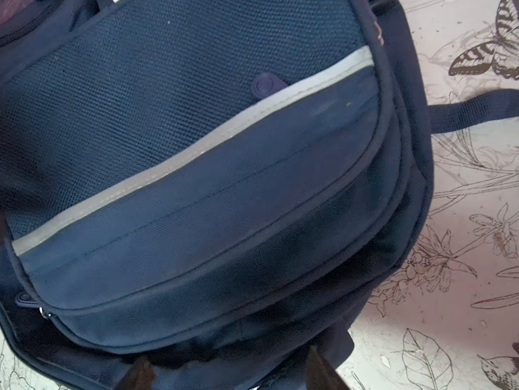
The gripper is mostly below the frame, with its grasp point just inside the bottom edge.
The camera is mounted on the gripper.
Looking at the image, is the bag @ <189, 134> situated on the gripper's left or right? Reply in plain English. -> Relative to my fingers, the bag @ <189, 134> is on my left.
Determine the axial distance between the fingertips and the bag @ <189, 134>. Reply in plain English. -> The gripper's remaining advance to be level with the bag @ <189, 134> is 8.1 cm.
